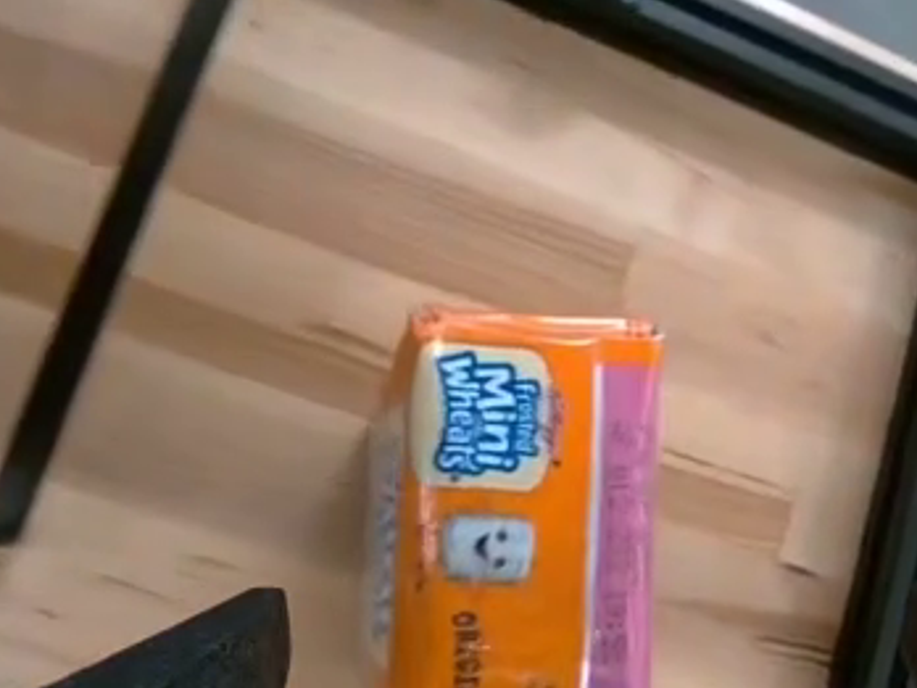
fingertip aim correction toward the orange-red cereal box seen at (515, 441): Left by 1.2 centimeters, up by 1.4 centimeters
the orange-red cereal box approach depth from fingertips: 3.0 centimeters
